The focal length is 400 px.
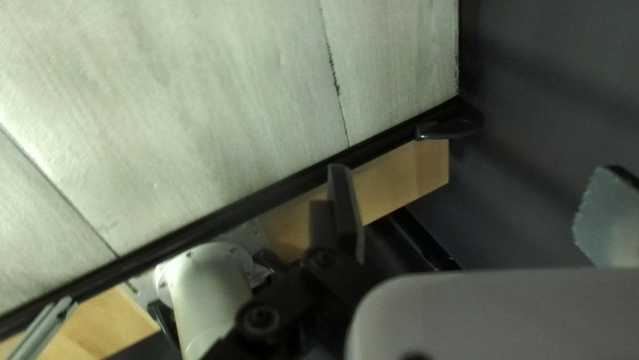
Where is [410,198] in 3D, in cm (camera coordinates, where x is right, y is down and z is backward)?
(13.9, 2.8, -63.7)

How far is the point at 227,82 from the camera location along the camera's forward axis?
40.4 cm

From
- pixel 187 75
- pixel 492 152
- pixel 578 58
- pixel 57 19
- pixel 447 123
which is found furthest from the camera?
pixel 492 152

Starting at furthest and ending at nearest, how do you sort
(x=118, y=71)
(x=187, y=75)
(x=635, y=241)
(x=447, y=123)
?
(x=447, y=123), (x=187, y=75), (x=118, y=71), (x=635, y=241)

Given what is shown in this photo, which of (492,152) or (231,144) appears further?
(492,152)

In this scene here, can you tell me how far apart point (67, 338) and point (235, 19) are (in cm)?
44.8

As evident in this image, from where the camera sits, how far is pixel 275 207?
504mm

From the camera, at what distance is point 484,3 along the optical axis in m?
0.515

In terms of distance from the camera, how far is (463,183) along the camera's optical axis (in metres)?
0.695

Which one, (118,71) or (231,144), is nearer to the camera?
(118,71)

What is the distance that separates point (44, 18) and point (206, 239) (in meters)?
0.278

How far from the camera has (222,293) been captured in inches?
18.25

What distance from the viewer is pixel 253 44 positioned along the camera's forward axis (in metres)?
0.394

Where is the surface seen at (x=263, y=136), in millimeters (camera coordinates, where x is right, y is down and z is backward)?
(-63, -49, -459)

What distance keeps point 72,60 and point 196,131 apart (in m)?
0.126

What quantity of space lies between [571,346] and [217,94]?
1.260 ft

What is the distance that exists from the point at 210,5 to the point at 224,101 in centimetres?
9.4

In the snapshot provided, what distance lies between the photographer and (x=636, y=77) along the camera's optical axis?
0.391m

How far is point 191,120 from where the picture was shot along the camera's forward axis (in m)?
0.411

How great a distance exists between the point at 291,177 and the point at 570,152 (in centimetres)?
32.7

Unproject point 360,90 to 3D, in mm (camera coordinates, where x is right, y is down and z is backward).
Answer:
(48, -105, -478)

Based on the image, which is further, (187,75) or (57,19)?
(187,75)

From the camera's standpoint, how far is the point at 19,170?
14.52 inches
